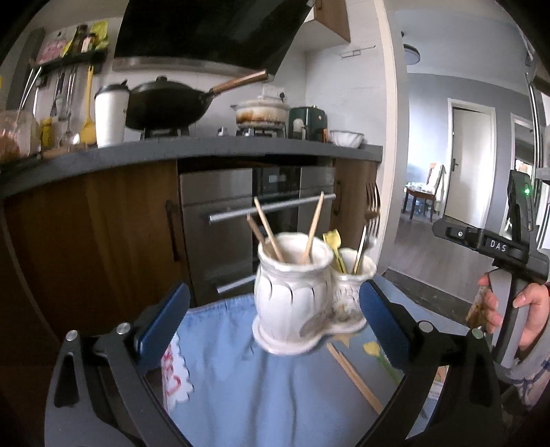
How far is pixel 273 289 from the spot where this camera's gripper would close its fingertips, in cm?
9.0

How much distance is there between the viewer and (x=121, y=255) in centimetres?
38.6

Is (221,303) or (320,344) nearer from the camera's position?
(320,344)

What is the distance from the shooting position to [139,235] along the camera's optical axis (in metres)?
0.405

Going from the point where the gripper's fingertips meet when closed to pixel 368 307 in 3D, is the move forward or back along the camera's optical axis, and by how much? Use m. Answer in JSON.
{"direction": "back", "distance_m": 0.034}

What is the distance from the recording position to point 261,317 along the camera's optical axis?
243 millimetres

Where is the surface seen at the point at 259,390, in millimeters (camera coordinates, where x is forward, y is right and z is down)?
(198, -16, 197)

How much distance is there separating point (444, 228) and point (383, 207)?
3.306 ft

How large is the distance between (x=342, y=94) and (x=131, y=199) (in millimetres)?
1274

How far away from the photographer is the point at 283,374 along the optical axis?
0.731 ft

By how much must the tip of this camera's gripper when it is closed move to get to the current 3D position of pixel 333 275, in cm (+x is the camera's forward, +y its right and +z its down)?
(12.0, 7.7, 2.6)

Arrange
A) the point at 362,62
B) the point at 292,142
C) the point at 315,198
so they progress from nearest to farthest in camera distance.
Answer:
the point at 292,142 → the point at 315,198 → the point at 362,62

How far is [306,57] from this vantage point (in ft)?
3.841

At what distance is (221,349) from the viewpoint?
0.822 ft

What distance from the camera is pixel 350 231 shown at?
3.376 feet

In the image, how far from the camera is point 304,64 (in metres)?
1.189

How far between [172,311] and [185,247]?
442 millimetres

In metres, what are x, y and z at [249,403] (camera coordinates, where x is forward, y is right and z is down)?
(0.177, -0.026, 0.202)

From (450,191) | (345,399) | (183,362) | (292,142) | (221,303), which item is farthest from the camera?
(450,191)

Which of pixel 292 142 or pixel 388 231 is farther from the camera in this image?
pixel 388 231

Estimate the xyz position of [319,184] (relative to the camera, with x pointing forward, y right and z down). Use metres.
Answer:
(0.752, 0.172, -0.155)

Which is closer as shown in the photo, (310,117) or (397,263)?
(310,117)

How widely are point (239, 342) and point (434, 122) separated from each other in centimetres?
382.9

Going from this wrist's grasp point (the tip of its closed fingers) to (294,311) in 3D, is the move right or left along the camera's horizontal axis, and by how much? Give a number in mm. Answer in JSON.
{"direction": "right", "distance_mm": 24}

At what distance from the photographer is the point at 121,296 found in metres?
0.402

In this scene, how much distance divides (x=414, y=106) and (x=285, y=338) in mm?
3906

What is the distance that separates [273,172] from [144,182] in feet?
1.193
